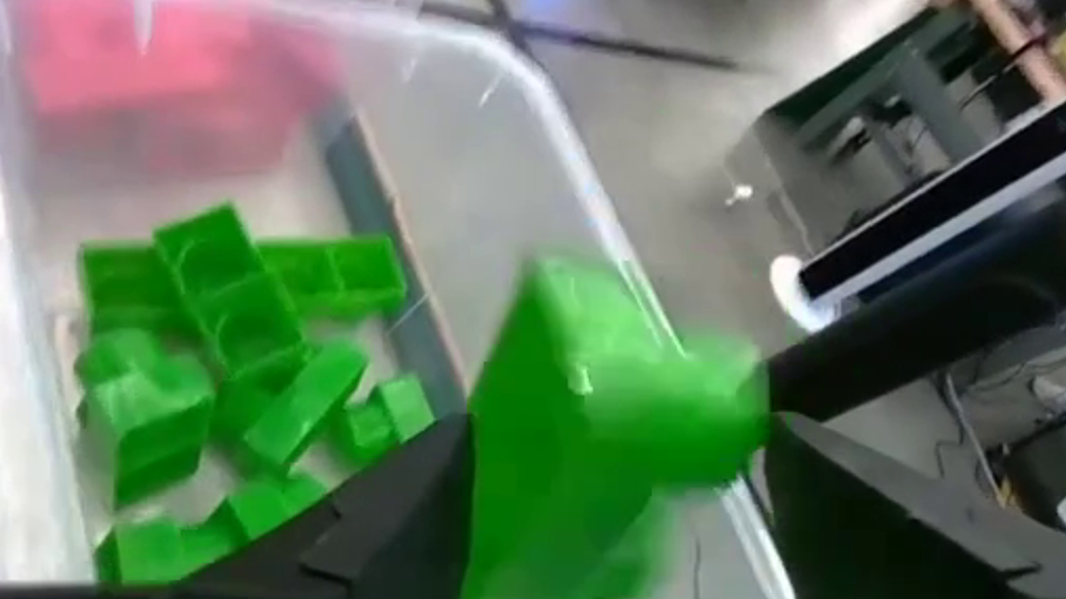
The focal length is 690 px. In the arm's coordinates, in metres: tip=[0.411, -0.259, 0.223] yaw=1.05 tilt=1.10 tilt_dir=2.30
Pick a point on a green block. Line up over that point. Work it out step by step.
Green block: at (593, 410)
Where the gripper would land: (613, 455)
Error right in the image ≈ -0.013 m
Error up in the image ≈ -0.002 m
Image right, in the arm's axes = (cos(yaw), sin(yaw)) = (cos(1.05), sin(1.05)) = (0.498, 0.867)
Image up, in the arm's axes = (-sin(yaw), cos(yaw)) = (-0.867, 0.498)
Move = error right × image right + error up × image up = -0.013 × (0.498, 0.867) + (-0.002) × (-0.867, 0.498) = (-0.005, -0.012) m
New position = tip + move = (0.411, -0.259) + (-0.005, -0.012) = (0.406, -0.271) m
Distance to move = √((-0.005)² + (-0.012)²) = 0.013 m
Already lined up (within 0.02 m)? 0.013 < 0.02, so yes
